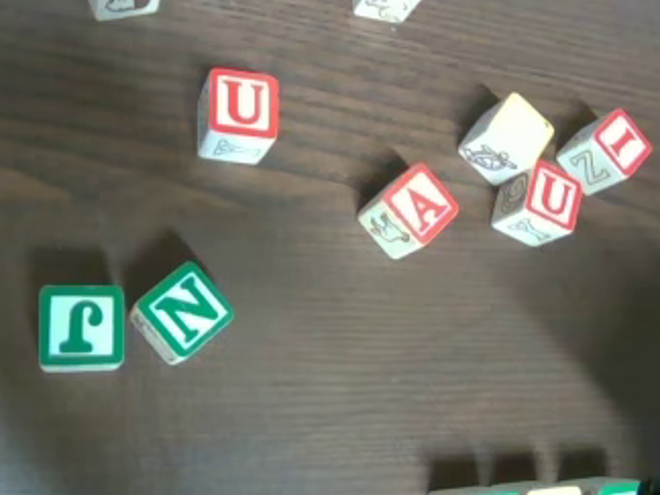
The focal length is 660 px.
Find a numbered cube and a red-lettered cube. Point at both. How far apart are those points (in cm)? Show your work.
Numbered cube: at (80, 310), depth: about 24.7 cm
Red-lettered cube: at (239, 108), depth: about 28.4 cm
Gap in the image plane: about 10.1 cm
Depth gap = 28.4 - 24.7 = 3.7 cm
Straight-line distance = sqrt(gap in the image plane^2 + depth gap^2) = sqrt(10.1^2 + 3.7^2) = 10.8 cm
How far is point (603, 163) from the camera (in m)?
0.353
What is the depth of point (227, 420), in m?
0.286
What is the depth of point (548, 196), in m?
0.328
